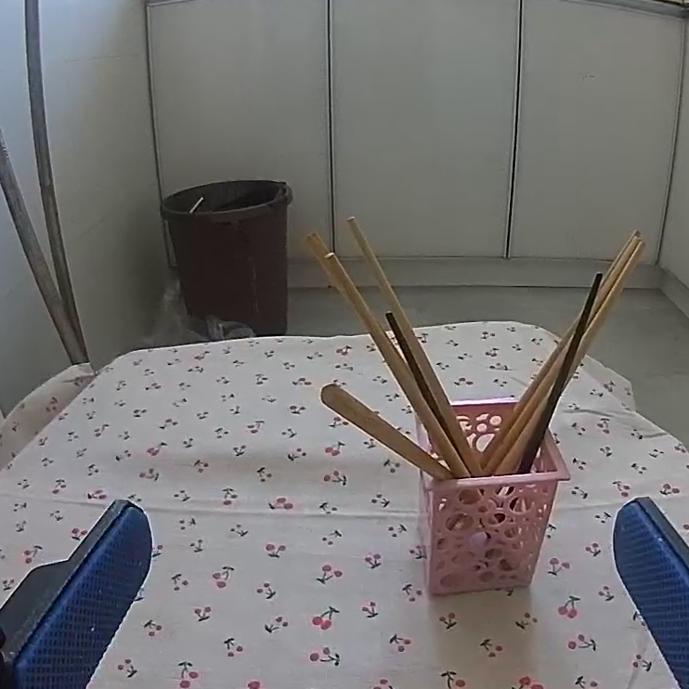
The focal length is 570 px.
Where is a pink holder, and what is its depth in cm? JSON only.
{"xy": [486, 523], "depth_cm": 30.6}
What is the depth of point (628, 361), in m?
1.10
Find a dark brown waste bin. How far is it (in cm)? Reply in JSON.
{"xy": [227, 229], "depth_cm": 98.3}
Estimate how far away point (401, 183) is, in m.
1.24
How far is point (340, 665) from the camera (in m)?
0.29
